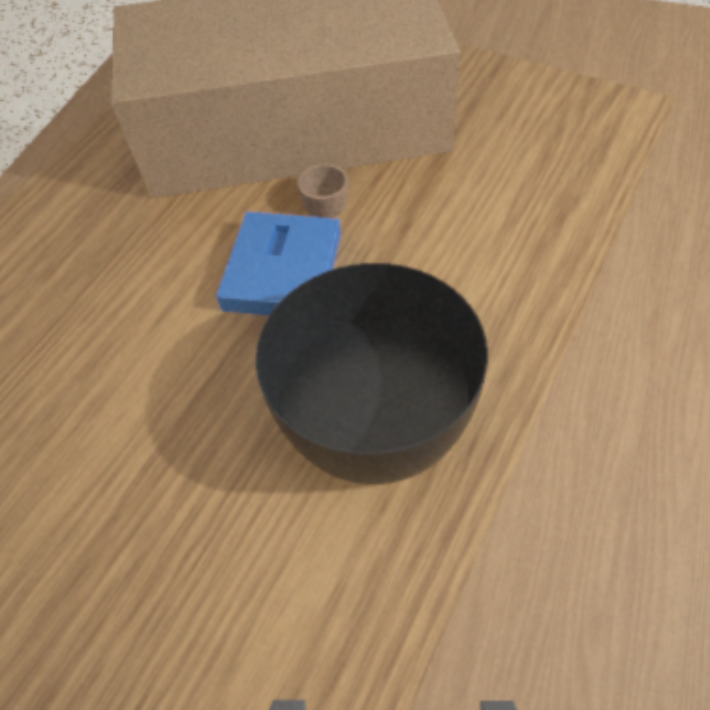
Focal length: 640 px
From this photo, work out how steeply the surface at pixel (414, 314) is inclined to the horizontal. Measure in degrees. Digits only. 79
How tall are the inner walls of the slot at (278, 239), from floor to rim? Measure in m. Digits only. 0.006
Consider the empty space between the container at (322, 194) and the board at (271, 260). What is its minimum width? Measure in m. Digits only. 0.012
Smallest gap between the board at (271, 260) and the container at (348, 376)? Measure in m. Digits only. 0.014
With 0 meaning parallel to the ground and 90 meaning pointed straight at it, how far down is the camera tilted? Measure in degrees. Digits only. 55
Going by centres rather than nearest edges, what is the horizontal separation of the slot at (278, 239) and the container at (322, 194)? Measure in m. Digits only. 0.057
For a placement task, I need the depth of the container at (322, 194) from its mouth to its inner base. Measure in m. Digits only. 0.016
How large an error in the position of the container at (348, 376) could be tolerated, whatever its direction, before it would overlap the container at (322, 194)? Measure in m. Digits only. 0.095
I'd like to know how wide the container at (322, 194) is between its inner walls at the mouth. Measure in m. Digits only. 0.030
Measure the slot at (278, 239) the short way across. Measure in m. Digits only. 0.010
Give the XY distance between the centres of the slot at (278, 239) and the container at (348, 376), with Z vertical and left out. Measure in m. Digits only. 0.134
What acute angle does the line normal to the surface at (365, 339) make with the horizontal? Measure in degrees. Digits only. 90
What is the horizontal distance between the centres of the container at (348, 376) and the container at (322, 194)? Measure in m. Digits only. 0.171
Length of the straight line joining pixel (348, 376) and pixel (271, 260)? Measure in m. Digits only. 0.101
